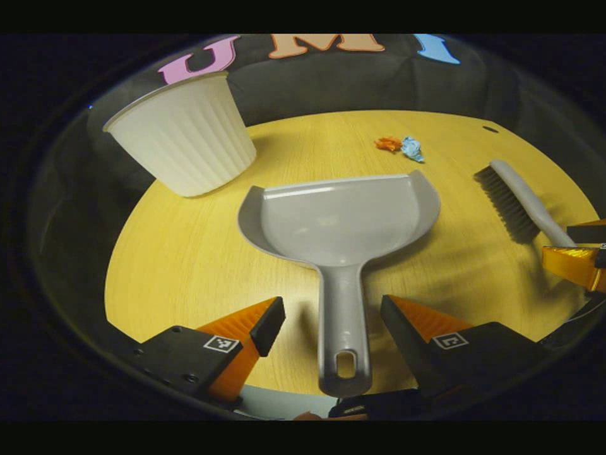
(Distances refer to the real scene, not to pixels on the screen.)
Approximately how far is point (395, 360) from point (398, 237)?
0.126 m

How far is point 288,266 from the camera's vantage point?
0.615 feet

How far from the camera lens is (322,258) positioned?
18.2cm

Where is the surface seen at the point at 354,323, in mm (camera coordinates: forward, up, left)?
(113, -71, -32)

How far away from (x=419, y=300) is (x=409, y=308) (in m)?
0.052

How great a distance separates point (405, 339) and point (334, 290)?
64mm

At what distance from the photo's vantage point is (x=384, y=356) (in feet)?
0.381

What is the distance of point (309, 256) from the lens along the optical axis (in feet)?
0.612

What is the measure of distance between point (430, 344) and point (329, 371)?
6.0cm

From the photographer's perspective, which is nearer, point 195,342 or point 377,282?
point 195,342

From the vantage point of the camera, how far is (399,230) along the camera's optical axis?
176mm

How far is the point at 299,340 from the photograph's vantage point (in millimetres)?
142

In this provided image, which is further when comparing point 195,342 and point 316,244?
point 316,244

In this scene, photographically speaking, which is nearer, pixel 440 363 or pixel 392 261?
pixel 440 363

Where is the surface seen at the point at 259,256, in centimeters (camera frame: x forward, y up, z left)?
(20.2, -3.4, 4.6)

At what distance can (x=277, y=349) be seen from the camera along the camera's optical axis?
0.141 meters

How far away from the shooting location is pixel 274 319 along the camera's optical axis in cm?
11.7
